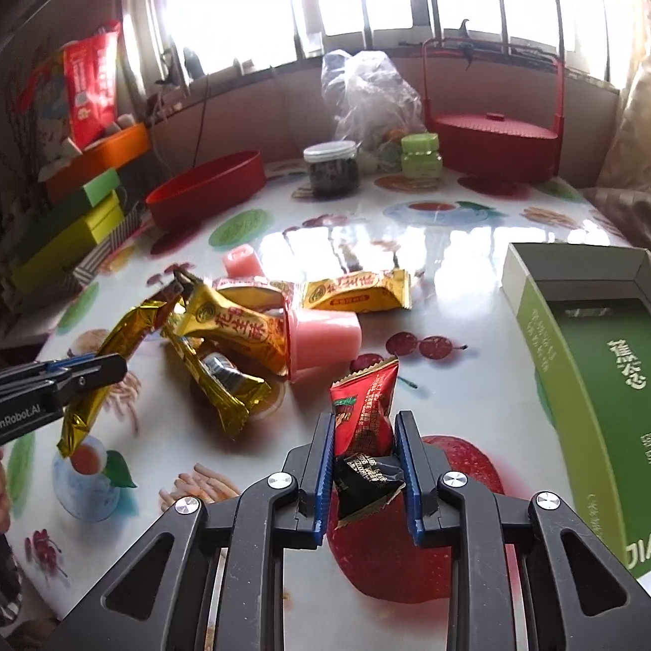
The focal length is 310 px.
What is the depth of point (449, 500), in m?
0.073
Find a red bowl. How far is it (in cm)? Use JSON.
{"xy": [226, 182], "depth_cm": 37.1}
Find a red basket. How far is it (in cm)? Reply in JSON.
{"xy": [495, 145], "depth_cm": 33.3}
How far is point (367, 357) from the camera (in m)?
0.183
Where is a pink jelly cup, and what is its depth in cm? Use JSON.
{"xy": [323, 337], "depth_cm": 16.0}
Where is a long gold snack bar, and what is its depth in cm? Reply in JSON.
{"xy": [362, 290], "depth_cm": 19.3}
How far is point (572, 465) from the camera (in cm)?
11.3
